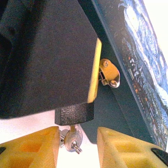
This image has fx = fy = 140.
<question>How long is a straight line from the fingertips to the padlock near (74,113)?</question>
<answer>Around 0.5 inches.</answer>
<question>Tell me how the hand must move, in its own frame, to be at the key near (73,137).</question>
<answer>0.1 inches to the left, 0.3 inches down and 0.1 inches forward.</answer>
